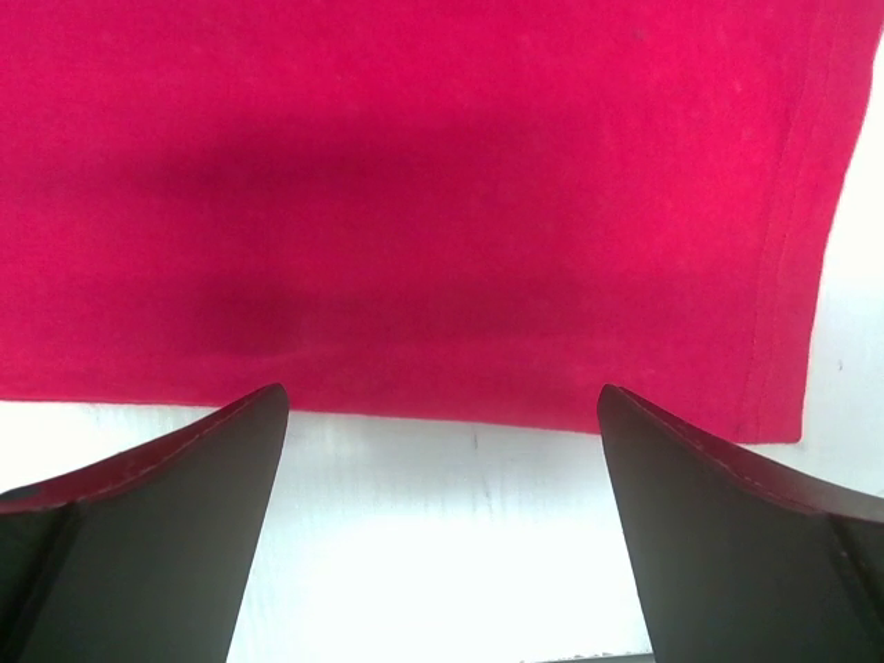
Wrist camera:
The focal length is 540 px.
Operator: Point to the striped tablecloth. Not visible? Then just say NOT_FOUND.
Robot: NOT_FOUND
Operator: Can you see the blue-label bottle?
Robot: no
